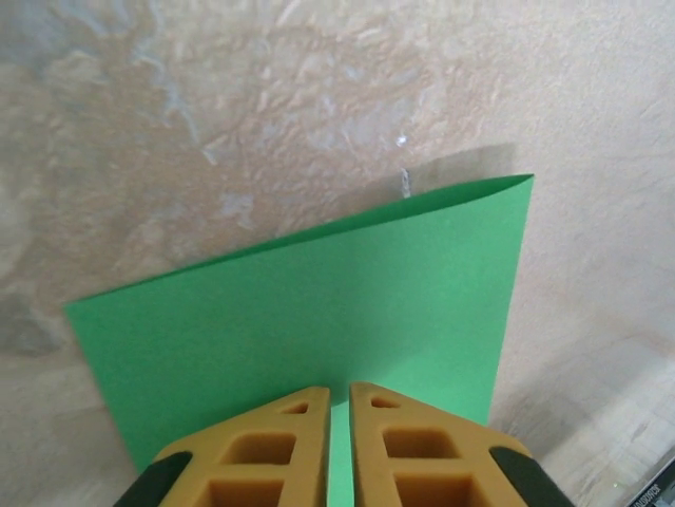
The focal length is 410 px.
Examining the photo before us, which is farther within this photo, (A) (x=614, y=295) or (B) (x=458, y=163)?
(A) (x=614, y=295)

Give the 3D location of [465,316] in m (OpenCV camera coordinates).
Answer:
(0.036, 0.018, 0.111)

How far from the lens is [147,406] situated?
72 mm

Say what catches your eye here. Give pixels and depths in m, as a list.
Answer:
- sheet [316, 296]: 0.082 m
- tabletop [211, 116]: 0.061 m

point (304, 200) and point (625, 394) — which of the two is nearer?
point (304, 200)

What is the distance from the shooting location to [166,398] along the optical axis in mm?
74

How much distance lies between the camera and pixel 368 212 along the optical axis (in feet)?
0.275

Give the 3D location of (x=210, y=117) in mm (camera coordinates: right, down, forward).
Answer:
(-18, -20, 61)

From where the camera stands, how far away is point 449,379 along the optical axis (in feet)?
0.389

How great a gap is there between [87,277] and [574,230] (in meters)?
0.136

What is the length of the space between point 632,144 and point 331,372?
0.399ft

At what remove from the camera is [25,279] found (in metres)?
0.056

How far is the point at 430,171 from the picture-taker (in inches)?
3.51

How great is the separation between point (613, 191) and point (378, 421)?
0.118 meters

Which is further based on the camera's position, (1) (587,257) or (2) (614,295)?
(2) (614,295)

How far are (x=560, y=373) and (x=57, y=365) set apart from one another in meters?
0.178

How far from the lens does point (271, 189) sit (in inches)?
2.80

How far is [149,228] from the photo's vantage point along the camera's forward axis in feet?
0.206
